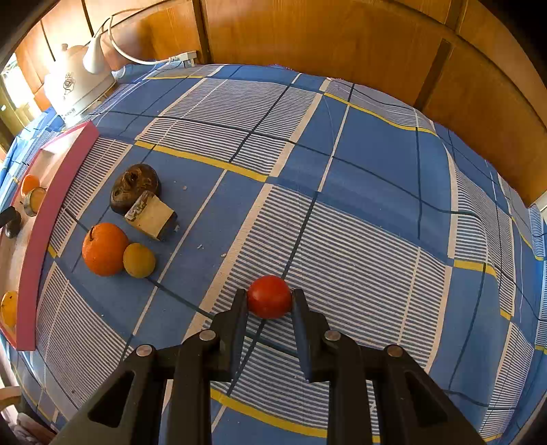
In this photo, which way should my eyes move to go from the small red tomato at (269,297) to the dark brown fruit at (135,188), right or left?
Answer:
left
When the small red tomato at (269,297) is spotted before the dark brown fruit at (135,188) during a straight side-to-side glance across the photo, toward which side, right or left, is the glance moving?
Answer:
left
